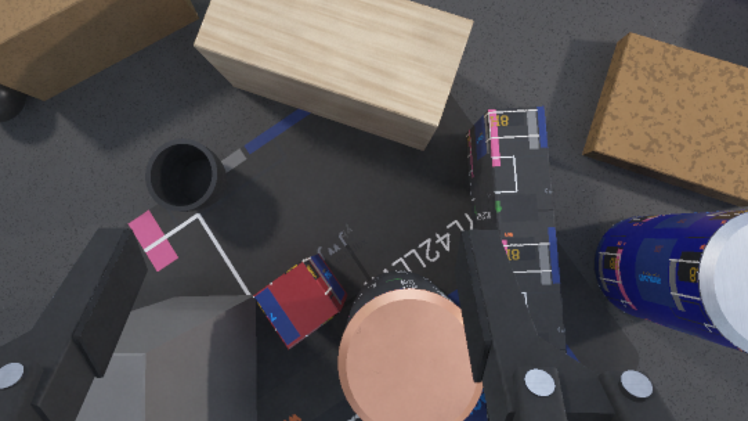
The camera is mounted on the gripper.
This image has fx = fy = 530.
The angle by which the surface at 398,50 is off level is 0°.
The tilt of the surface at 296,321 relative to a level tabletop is 0°.
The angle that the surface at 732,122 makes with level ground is 0°.
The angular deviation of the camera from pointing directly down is 2°.
